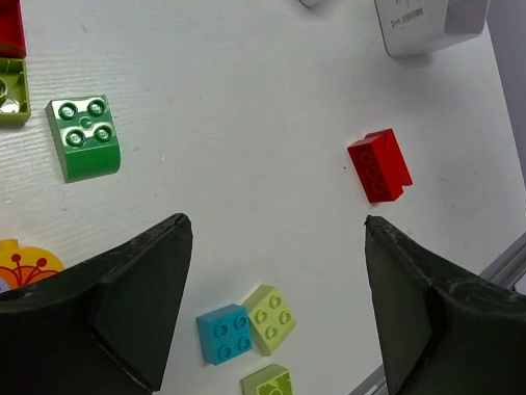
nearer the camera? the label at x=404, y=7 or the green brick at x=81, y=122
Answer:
In the comparison between the label at x=404, y=7 and the green brick at x=81, y=122, the closer to the camera is the green brick.
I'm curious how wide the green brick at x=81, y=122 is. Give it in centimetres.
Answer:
To fit around the green brick at x=81, y=122, the fingers should spread 3.4 centimetres.
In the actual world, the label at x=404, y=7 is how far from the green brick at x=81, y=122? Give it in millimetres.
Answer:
The actual distance between the label at x=404, y=7 and the green brick at x=81, y=122 is close to 350 millimetres.
